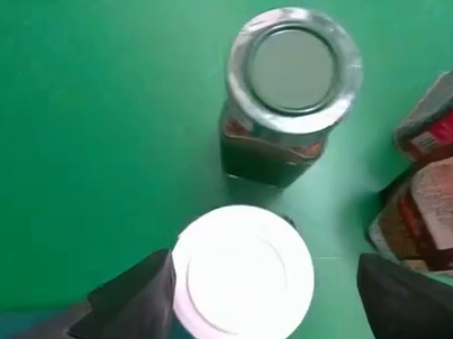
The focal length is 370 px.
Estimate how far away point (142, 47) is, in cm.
22.5
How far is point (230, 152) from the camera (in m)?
0.166
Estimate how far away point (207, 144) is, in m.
0.220
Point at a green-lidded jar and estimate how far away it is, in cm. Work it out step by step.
Pixel: (295, 62)
Edges: (227, 82), (347, 110)
Span in pixels = √((347 - 227)² + (110 - 82)²) = 123 px
Physical span ≈ 3.9 cm
Depth = focal length · physical span / span in pixels = 370 · 3.9 / 123 = 11.7 cm
